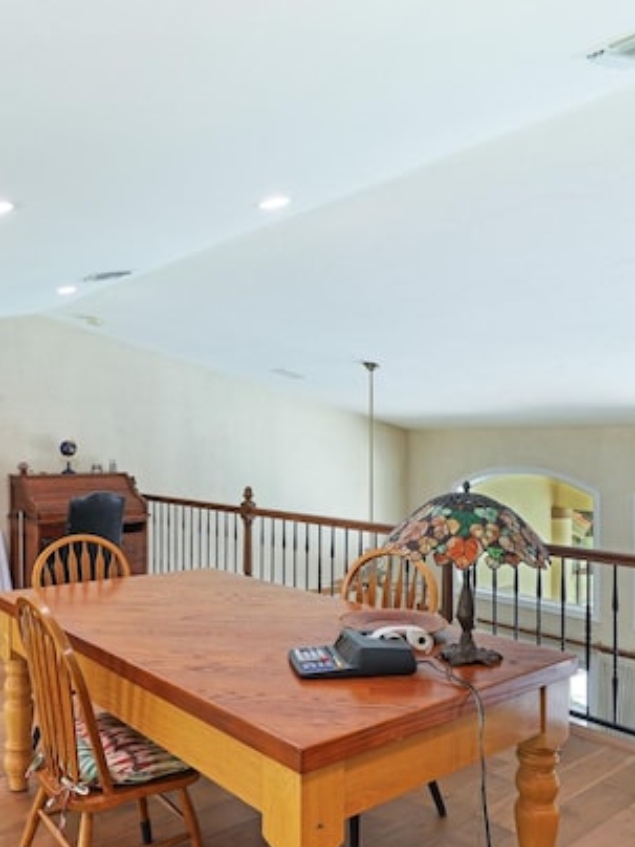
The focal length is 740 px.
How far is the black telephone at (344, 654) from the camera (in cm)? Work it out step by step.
Opposite edges: (287, 657), (415, 652)
Real size parallel to the image plane ≈ 31.5 cm
Apparent size = √((415 − 287)² + (657 − 652)²) = 128 px
Depth = focal length × real size ÷ apparent size = 740 × 31.5 ÷ 128 = 182.1 cm
